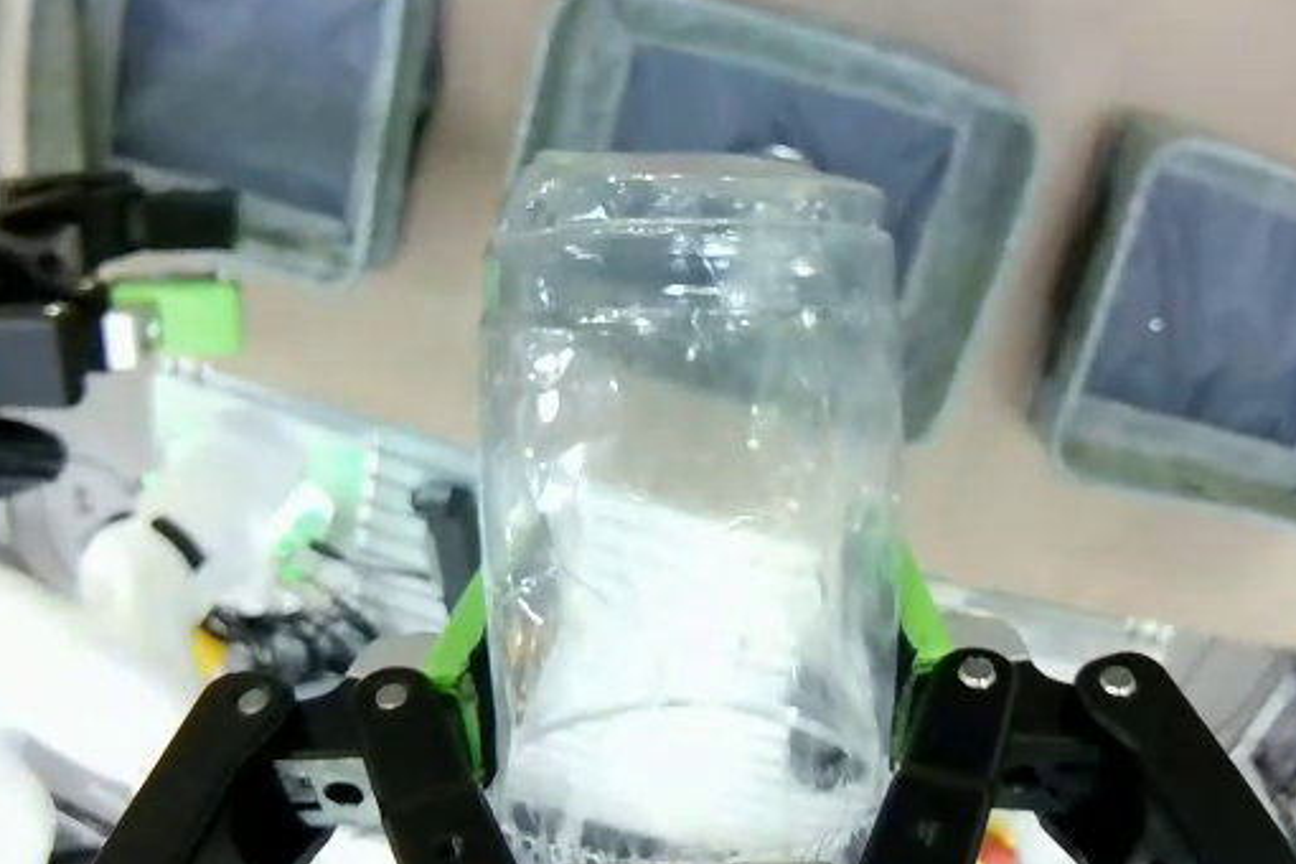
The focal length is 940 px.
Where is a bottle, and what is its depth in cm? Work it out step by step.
Location: (689, 504)
Opposite edges: (481, 513), (895, 518)
Span in the image = √((895 − 481)² + (518 − 513)²) = 414 px
Real span ≈ 5.3 cm
Distance = focal length × real span / span in the image = 940 × 5.3 / 414 = 12.0 cm
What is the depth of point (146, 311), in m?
0.24
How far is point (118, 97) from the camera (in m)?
0.62
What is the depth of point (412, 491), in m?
0.85
